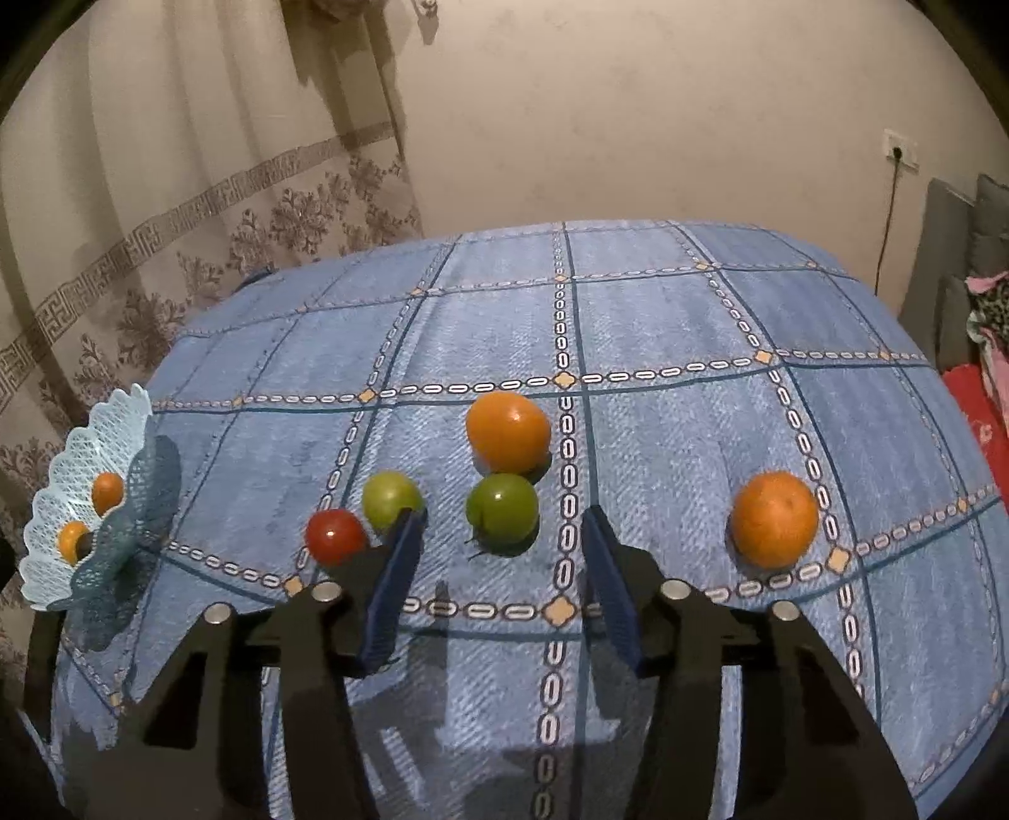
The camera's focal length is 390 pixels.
Suppose the camera faces due south. Is the red fruit at x=334, y=533 on the west or east side of the orange at x=775, y=516?
[A] east
[B] west
=> [A] east
If I drag the red fruit at x=334, y=533 straight toward the orange at x=775, y=516, which way does it move in the image, left or right?
[A] right
[B] left
=> [A] right
